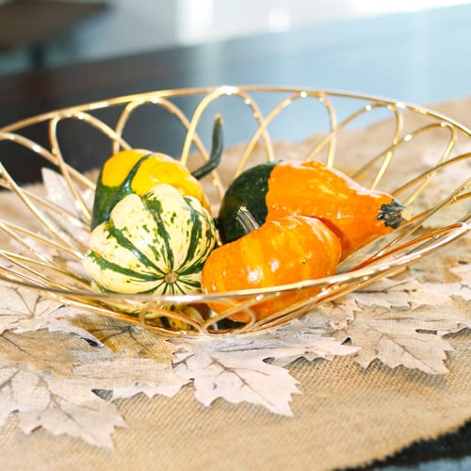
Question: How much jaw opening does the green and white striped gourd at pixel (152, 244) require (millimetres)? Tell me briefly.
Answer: roughly 81 millimeters

